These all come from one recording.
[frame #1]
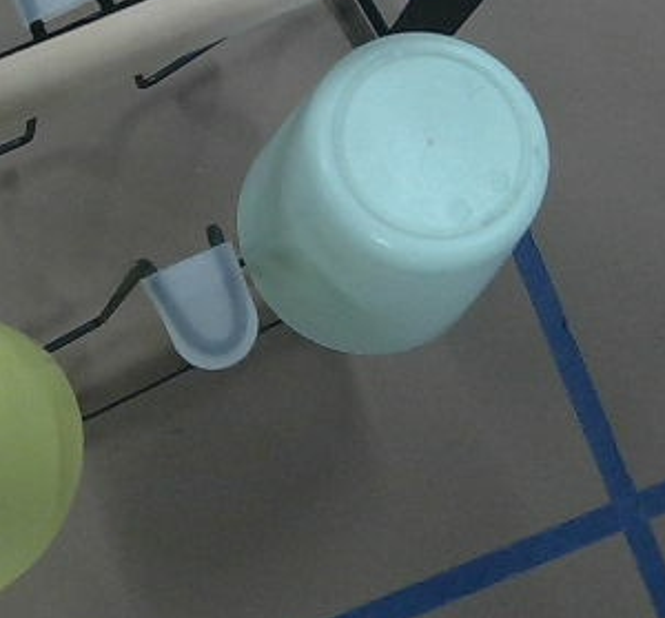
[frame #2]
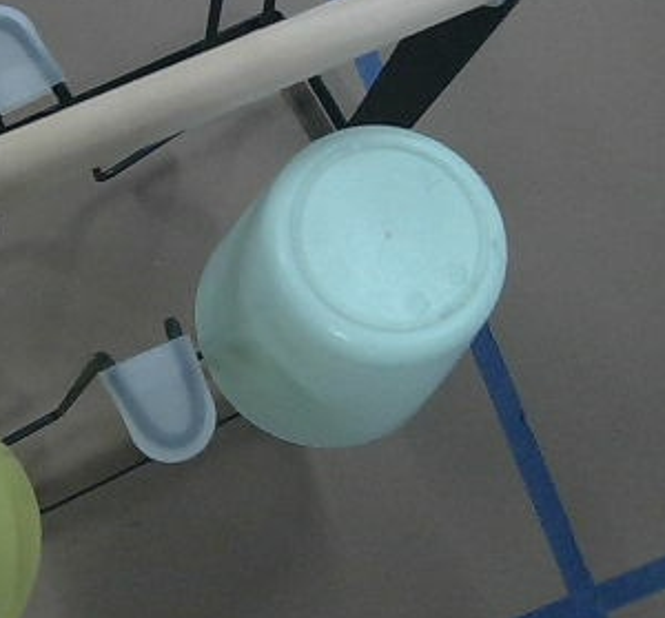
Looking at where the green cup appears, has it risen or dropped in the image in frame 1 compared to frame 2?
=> Risen
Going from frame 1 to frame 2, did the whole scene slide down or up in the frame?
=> Down
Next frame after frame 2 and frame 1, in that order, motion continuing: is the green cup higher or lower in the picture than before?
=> Higher
